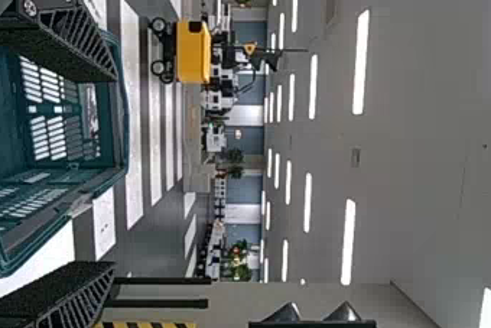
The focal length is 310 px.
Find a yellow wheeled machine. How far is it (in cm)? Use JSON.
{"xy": [184, 64], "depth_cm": 399.2}
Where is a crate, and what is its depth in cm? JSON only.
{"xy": [49, 155], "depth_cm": 46.8}
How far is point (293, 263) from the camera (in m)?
7.80
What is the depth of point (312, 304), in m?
2.76
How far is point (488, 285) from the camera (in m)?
1.97
